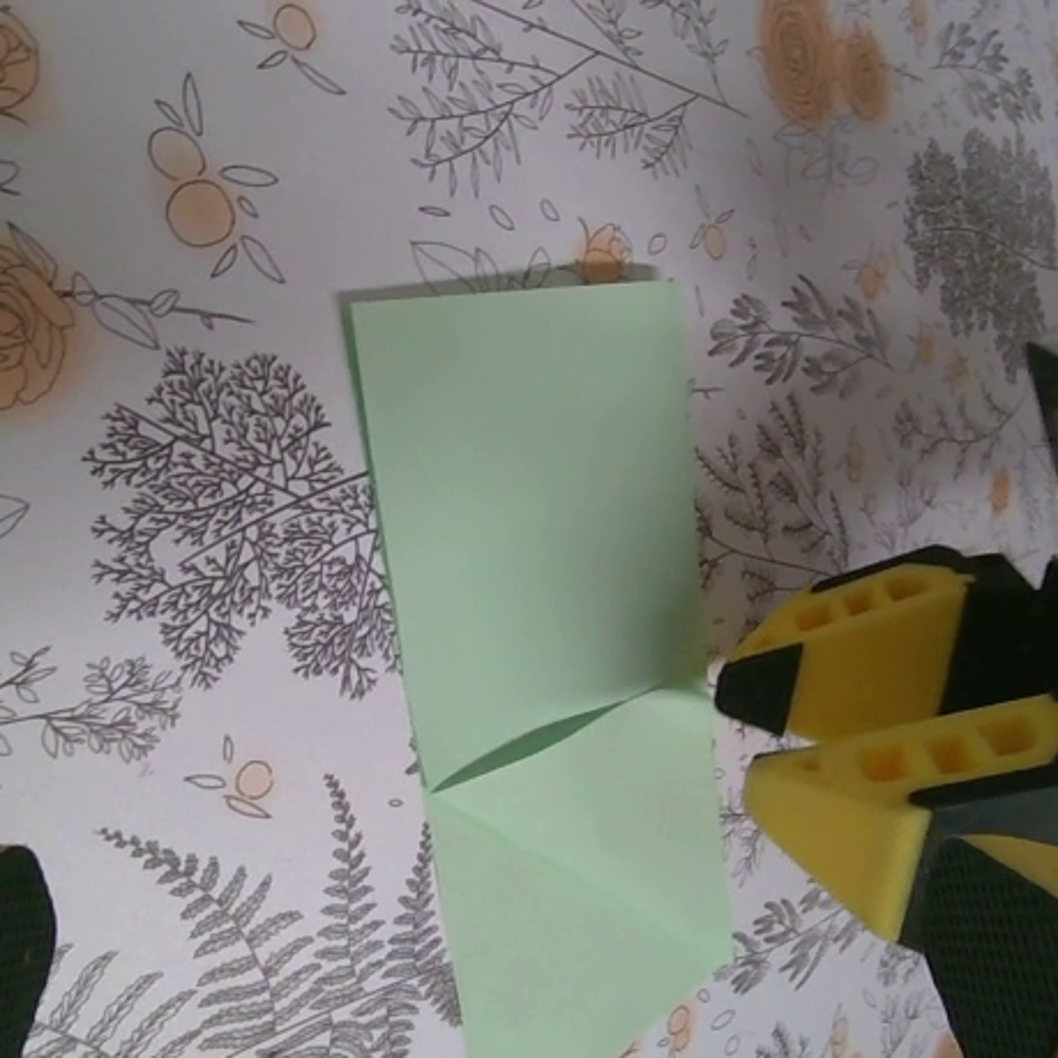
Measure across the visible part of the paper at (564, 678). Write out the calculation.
True size ≈ 20.0 cm
Edges: (507, 277), (618, 1051)
Size in pixels = √((618 - 507)² + (1051 - 277)²) = 782 px
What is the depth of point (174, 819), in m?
0.157
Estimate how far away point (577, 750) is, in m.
0.223
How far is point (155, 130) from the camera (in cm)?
15.1
